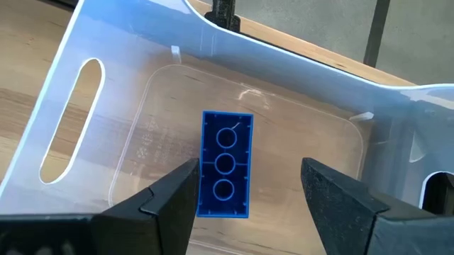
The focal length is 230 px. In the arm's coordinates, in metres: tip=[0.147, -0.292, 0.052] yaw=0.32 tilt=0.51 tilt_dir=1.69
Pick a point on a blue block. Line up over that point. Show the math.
Blue block: at (225, 146)
Spot straight below the gripper: (241, 166)
Offset right in the picture ≈ -0.010 m
Offset up in the picture ≈ 0.013 m
Picture right, in the arm's axes = (cos(yaw), sin(yaw)) = (cos(0.32), sin(0.32)) = (0.949, 0.315)
Picture up, in the arm's axes = (-sin(yaw), cos(yaw)) = (-0.315, 0.949)
Move = offset right · picture right + offset up · picture up = -0.010 · (0.949, 0.315) + 0.013 · (-0.315, 0.949) = (-0.014, 0.009) m
New position = tip + move = (0.147, -0.292) + (-0.014, 0.009) = (0.133, -0.283) m
Distance to move = √((-0.014)² + 0.009²) = 0.017 m
Lined up already (within 0.02 m)? 0.017 < 0.02, so yes
